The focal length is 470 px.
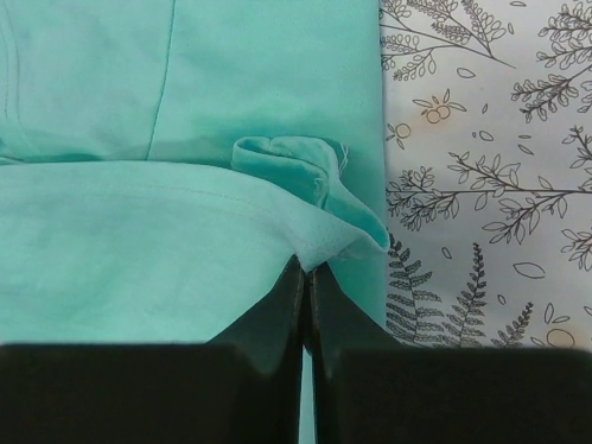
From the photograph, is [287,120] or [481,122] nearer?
[481,122]

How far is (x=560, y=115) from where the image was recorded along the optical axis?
0.491ft

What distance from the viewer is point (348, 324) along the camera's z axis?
0.291 feet

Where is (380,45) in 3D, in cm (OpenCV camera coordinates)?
(3.2, -6.8, 17.5)

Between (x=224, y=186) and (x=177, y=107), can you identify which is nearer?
(x=224, y=186)

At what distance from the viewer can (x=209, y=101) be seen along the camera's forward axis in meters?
0.198

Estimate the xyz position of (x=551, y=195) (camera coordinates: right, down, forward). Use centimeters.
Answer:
(8.8, -0.9, 15.6)

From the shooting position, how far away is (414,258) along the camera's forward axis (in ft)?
0.605

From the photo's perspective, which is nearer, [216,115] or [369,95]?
[369,95]

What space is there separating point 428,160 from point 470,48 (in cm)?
4.2

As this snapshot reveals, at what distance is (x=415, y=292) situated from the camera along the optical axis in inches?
7.36

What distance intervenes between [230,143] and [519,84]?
0.112m

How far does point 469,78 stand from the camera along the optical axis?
162mm

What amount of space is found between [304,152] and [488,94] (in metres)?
0.069

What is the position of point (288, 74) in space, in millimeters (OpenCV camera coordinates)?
(-3, -58, 182)

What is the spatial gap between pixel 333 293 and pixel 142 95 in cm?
15.1

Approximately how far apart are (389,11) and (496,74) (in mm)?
47

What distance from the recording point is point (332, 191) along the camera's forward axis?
163 mm

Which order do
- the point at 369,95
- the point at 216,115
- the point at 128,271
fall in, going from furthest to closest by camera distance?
the point at 128,271 → the point at 216,115 → the point at 369,95

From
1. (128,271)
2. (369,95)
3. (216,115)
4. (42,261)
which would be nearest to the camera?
(369,95)

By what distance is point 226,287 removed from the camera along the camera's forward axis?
0.650ft

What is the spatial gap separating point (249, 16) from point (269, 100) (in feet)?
0.118

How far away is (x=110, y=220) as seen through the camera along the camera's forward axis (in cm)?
21.7
